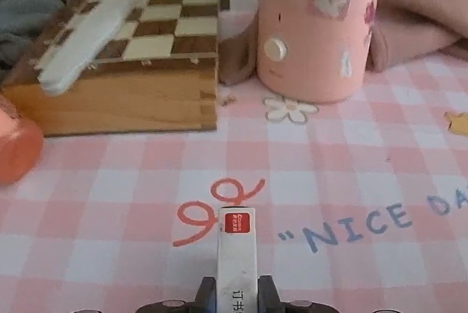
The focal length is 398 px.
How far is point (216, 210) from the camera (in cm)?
21.3
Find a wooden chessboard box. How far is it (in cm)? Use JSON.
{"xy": [144, 46], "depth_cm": 24.5}
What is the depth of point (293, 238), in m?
0.201
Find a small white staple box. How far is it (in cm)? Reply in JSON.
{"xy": [236, 264], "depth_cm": 13.1}
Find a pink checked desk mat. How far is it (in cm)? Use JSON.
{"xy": [372, 140], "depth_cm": 25.5}
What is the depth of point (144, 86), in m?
0.230
